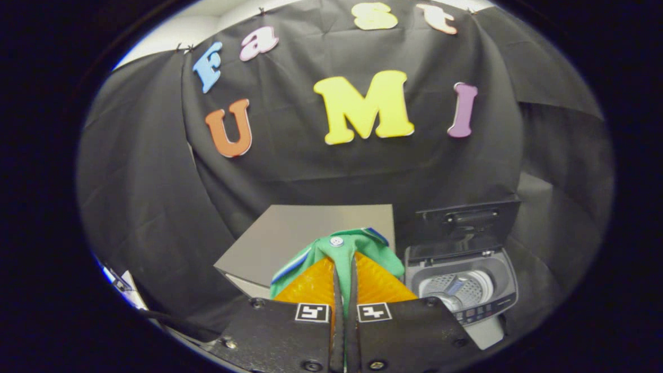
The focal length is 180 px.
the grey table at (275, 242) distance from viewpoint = 36.4 centimetres
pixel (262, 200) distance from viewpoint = 95.0 centimetres
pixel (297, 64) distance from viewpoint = 58.9 centimetres
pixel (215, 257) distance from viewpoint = 83.4 centimetres
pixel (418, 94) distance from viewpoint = 57.3 centimetres
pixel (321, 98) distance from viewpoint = 65.4 centimetres
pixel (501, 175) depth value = 59.9 centimetres
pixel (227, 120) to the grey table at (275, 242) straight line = 76.6 centimetres
